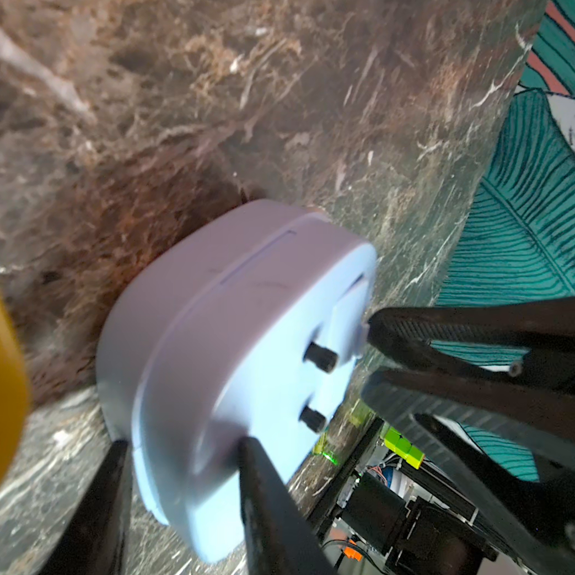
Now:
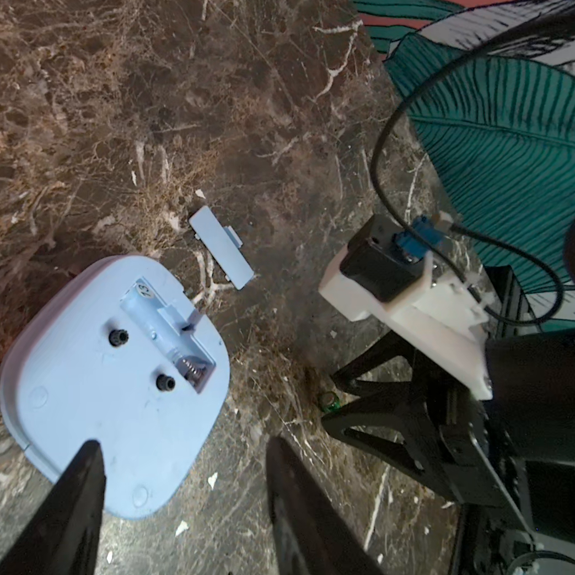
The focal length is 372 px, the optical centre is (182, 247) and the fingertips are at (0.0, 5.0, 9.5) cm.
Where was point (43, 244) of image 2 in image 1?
[241, 130]
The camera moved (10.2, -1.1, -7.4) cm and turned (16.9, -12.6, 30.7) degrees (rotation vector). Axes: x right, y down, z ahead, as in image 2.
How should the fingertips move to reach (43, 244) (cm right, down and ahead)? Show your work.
Match in image 1: (241, 130)
Lens distortion: small
Without the rotation = (241, 130) rotated by (-16.9, 12.6, -30.7) degrees = (279, 202)
Disparity in x = 279 - 43 = 236 px
Pixels from centre = 279 - 182 = 97 px
Depth = (focal length × move right - pixels from centre × move ahead) / disparity = (372 × 10.2 - 97 × (-7.4)) / 236 = (3794.4 - (-717.8)) / 236 = 4512.2 / 236 = 19.1 cm
Right of the camera = (x - centre x) × depth / focal length = (43 - 182) × 19.1 / 372 = -7.1 cm
Down from the camera = (y - centre y) × depth / focal length = (244 - 247) × 19.1 / 372 = -0.2 cm
From the fingertips = (right, down, depth) - fingertips = (-7.1, -0.2, 19.1) - (0.0, 5.0, 9.5) = (-7.1, -5.2, 9.6) cm
Between the fingers? no
